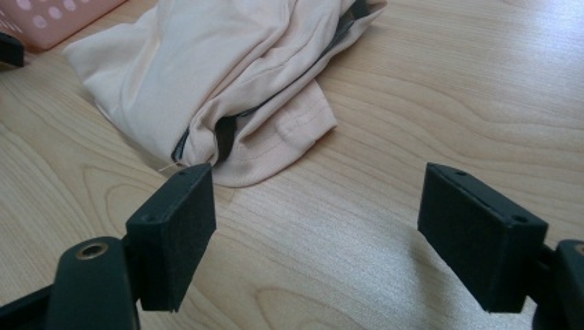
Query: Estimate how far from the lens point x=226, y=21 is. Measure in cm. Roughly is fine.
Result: Depth: 17 centimeters.
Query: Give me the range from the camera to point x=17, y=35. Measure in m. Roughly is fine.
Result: 0.27 meters.
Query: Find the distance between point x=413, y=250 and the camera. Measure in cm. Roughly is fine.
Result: Maybe 11 centimeters.
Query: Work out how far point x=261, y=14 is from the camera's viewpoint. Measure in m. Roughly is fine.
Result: 0.19 meters from the camera.
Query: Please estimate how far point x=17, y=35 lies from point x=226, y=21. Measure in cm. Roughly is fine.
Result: Roughly 24 centimeters in a straight line.
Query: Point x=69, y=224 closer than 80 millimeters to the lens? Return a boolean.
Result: false
